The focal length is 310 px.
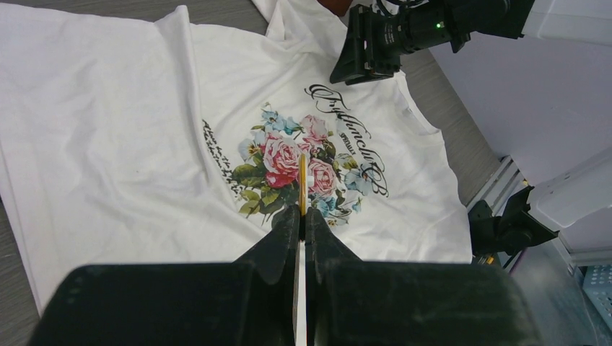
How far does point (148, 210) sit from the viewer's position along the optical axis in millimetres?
346

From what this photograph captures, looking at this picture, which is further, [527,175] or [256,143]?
[527,175]

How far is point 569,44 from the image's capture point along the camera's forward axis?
0.602 meters

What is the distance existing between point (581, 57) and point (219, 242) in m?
0.745

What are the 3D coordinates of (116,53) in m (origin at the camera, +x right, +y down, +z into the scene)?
(-0.237, -0.150, 0.386)

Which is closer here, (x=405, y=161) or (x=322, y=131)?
(x=322, y=131)

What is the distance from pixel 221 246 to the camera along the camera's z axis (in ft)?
1.221

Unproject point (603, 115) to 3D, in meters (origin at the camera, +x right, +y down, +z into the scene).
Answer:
(0.597, -0.117, 0.619)

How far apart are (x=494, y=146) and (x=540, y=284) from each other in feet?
1.103

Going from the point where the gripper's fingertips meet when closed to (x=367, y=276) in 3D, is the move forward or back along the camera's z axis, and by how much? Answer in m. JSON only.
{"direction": "back", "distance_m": 0.116}

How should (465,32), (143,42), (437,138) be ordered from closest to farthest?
(465,32)
(143,42)
(437,138)

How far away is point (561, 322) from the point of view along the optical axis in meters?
0.653

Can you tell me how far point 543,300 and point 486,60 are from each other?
1.765ft

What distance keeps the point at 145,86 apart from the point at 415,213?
459mm

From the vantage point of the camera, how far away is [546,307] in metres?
0.646

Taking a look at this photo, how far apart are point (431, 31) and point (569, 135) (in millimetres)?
510

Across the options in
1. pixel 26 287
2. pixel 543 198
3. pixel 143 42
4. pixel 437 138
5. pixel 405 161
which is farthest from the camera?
pixel 437 138

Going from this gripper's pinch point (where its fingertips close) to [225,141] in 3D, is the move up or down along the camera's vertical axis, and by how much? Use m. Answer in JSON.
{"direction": "up", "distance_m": 0.062}

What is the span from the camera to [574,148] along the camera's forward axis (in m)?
0.682

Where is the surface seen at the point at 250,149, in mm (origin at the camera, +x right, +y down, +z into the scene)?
(-77, -34, 434)

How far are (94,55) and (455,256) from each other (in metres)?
0.617

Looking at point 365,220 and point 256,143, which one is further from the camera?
point 365,220

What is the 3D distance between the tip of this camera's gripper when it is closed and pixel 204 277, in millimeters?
117

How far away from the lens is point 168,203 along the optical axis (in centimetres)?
35.8

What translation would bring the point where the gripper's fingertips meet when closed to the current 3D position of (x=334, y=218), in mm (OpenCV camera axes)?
(45, 48, 313)

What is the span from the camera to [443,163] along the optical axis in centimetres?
62.6

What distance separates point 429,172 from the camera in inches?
23.52
